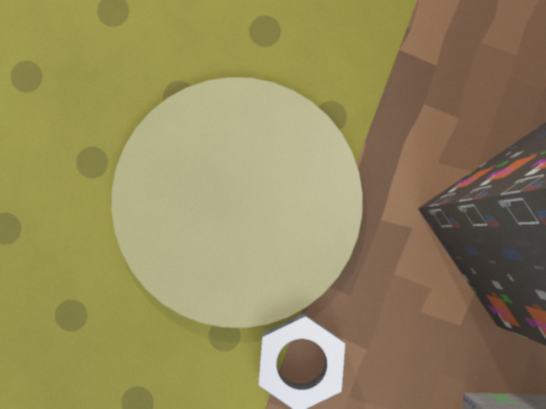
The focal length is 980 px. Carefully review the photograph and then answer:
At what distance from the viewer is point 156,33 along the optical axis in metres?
0.403

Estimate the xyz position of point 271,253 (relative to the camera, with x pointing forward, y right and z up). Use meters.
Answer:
(0.397, -0.001, -0.020)

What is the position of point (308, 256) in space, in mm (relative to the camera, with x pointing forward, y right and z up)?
(397, 14, -21)

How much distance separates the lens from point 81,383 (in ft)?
1.309

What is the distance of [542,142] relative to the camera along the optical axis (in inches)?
12.85

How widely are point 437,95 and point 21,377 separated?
0.205 meters

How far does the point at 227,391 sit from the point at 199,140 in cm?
10.3

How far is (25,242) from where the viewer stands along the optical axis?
40.0 cm

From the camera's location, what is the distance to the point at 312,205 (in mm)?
397

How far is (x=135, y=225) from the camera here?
39.6 centimetres

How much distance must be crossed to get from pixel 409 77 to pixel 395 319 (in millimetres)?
99

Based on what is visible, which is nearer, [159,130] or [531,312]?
[531,312]

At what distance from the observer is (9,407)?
39.8 cm

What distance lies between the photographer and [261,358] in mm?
382

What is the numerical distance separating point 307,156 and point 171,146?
0.182 ft

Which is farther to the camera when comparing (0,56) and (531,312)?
(0,56)

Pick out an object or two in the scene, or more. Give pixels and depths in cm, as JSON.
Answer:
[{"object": "coaster", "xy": [236, 202], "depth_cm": 39.7}]
